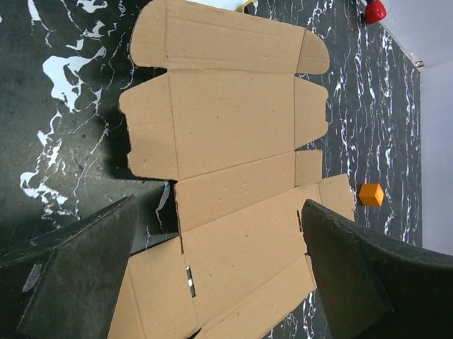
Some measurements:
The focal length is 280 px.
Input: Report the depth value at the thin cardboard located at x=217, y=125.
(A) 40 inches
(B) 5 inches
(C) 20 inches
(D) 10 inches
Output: (D) 10 inches
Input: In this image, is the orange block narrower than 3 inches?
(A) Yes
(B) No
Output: (A) Yes
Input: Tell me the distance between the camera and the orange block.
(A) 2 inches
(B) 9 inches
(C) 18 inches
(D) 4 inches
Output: (C) 18 inches
